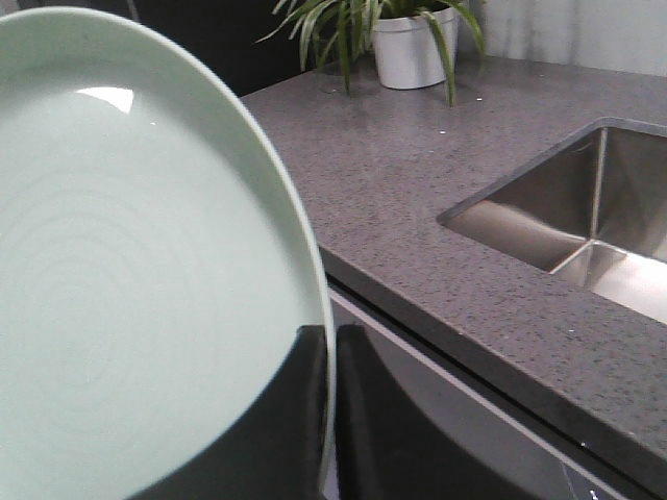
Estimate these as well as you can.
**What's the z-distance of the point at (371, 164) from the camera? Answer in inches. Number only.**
28.9

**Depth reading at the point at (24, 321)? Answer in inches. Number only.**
6.5

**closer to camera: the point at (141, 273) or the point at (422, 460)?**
point at (422, 460)

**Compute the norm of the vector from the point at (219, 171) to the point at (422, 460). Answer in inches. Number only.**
4.6

